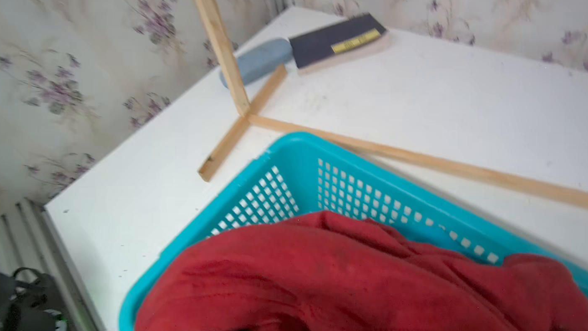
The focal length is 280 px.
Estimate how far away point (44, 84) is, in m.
0.502
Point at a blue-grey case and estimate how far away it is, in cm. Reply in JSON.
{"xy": [258, 60], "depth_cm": 57.2}
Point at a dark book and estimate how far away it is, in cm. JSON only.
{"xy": [336, 42], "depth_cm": 57.3}
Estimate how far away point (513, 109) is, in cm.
41.1
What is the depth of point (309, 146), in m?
0.320
